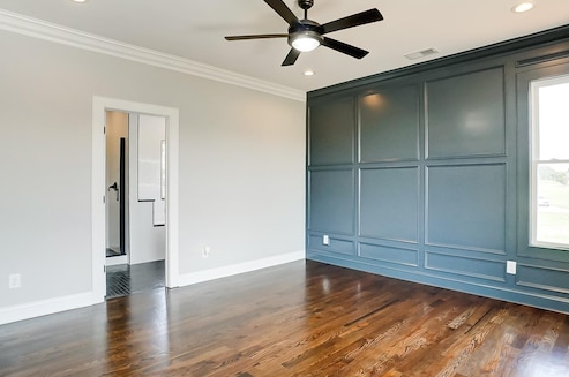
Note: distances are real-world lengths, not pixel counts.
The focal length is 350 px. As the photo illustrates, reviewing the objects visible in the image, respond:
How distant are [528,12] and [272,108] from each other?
3303mm

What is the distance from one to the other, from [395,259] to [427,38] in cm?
272

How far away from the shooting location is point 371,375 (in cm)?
222

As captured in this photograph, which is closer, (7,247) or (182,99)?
(7,247)

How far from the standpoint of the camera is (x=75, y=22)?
3250 mm

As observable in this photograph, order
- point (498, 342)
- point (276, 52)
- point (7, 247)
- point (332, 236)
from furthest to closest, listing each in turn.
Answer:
1. point (332, 236)
2. point (276, 52)
3. point (7, 247)
4. point (498, 342)

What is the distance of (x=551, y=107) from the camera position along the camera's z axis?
3.34 m

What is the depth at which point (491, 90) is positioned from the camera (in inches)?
146

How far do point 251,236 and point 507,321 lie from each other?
320 cm

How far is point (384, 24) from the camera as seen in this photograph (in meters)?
3.20

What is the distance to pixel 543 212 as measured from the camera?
11.1 ft

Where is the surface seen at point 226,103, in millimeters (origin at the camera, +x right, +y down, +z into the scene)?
(-766, -1148, 4723)

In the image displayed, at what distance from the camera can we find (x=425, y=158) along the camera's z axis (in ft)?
14.0

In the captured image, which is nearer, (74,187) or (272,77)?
(74,187)

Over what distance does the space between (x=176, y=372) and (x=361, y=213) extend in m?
3.36

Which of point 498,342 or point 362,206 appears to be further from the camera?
point 362,206

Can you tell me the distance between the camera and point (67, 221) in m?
3.50

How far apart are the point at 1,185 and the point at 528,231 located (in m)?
4.99

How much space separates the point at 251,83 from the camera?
494 cm

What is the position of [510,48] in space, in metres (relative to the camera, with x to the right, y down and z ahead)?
(2.38, -1.47, 3.55)

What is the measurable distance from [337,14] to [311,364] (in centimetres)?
280

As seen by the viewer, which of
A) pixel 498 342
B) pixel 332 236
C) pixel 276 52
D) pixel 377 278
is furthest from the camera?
pixel 332 236

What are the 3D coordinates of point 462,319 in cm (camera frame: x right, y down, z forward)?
(163, 120, 310)
